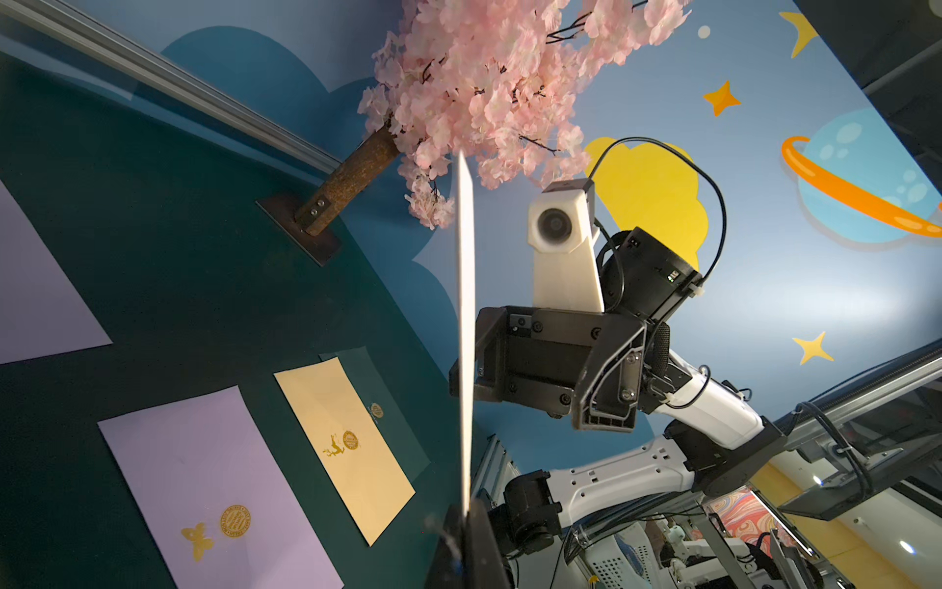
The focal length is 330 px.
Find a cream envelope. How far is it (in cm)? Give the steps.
Position in the image: (371, 483)
Edge pixels: (304, 367), (392, 519)
Size in pixels = √((392 - 304)² + (519 - 367)²) = 176 px
True size ≈ 21.4 cm
Distance from the camera = focal length × true size / size in pixels = 330 × 21.4 / 176 = 40.1 cm
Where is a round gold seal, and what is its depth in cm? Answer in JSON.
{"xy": [237, 518], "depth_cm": 27.9}
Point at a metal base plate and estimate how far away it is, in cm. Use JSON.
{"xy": [282, 203], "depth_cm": 60.3}
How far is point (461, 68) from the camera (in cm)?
42.0
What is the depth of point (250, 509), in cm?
29.2
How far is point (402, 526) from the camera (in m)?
0.423
